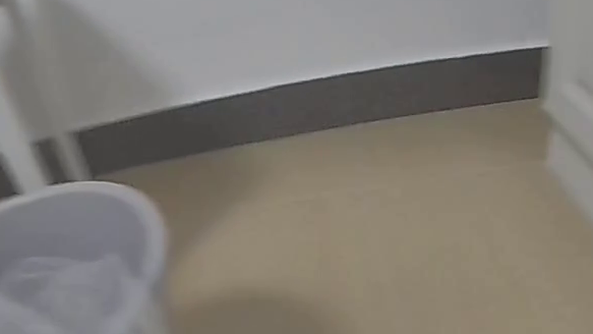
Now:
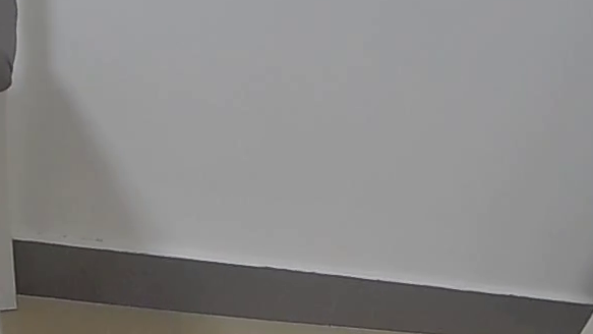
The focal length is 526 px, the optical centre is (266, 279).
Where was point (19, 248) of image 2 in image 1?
[80, 138]
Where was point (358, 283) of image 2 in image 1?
[359, 79]
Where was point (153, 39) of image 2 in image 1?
out of view
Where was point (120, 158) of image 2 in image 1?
[126, 37]
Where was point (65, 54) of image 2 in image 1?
out of view
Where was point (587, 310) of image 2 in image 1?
out of view
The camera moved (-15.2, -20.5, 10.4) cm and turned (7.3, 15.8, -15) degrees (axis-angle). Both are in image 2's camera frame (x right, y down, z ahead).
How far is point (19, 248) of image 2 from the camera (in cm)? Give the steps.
In image 1: (80, 138)
Lens distortion: too large to triangulate
Depth ≈ 68.2 cm
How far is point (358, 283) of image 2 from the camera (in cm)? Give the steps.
In image 1: (359, 79)
Lens distortion: too large to triangulate
Depth ≈ 76.9 cm
